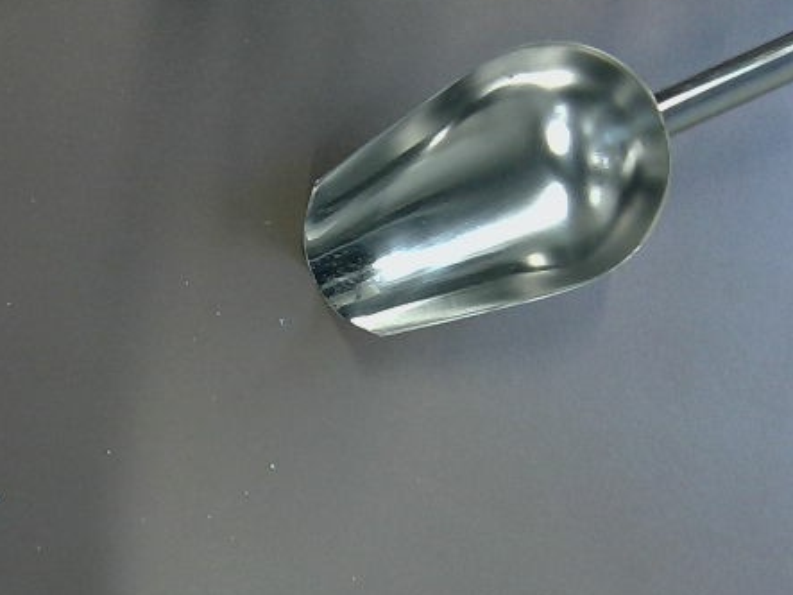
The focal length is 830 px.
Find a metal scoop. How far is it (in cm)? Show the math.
Pixel: (520, 183)
Opposite edges: (530, 45), (648, 229)
Size in pixels = √((648 − 530)² + (229 − 45)²) = 219 px
Real size ≈ 8.7 cm
Depth = focal length × real size / size in pixels = 830 × 8.7 / 219 = 33.0 cm
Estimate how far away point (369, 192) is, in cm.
34.1
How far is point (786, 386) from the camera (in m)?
0.38
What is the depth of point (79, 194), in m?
0.35
